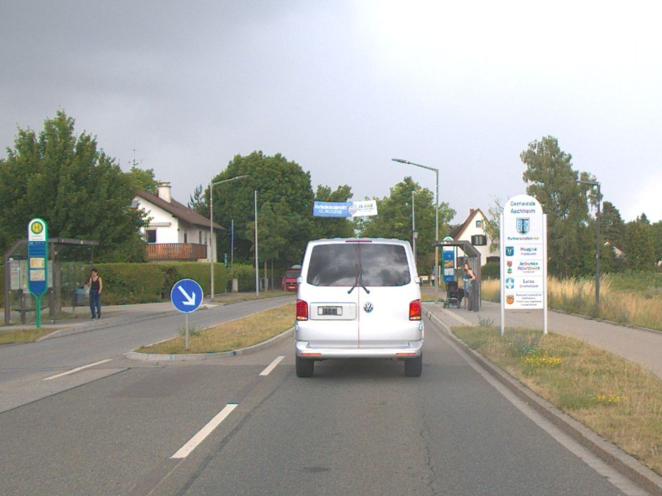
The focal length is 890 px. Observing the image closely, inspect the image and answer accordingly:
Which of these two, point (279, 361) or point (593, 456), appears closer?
point (593, 456)

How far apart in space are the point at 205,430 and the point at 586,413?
12.3ft

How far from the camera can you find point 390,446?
7832 millimetres

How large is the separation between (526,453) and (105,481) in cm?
344

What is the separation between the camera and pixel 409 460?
7.24 m

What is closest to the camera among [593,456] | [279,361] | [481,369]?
[593,456]

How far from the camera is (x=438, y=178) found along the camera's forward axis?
41.2 metres

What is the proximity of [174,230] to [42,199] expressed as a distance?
4456 cm

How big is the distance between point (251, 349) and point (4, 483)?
1023 cm

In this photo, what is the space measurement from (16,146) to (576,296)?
20704mm

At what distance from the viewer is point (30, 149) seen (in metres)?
33.4

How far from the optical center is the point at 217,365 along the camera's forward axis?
1466cm

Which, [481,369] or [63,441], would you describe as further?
[481,369]

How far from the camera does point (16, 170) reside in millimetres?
32599

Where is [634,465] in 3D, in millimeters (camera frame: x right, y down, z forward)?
(2316, 1581, 6633)

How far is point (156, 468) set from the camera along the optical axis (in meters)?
7.03

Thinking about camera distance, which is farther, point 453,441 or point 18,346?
point 18,346

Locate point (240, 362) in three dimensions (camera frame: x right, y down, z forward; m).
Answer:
(-1.52, 1.85, 15.18)

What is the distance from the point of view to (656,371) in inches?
484

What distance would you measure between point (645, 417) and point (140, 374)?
786 cm

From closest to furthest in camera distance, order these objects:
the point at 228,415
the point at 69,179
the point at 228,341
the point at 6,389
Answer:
the point at 228,415, the point at 6,389, the point at 228,341, the point at 69,179

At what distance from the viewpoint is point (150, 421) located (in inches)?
363

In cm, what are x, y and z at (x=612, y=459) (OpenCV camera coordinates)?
(230, 165, 712)
